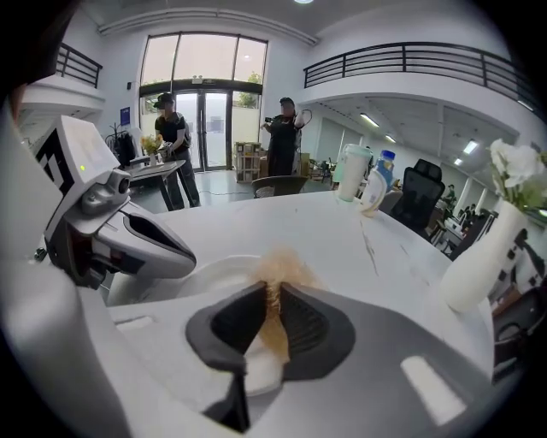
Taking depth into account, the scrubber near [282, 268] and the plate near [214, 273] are nine centimetres apart.
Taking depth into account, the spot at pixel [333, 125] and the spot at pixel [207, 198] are four hundred ninety-one centimetres apart.
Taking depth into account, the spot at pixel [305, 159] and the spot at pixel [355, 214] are three hundred ninety-two centimetres apart.
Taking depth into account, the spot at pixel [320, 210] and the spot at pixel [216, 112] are four hundred nineteen centimetres apart.
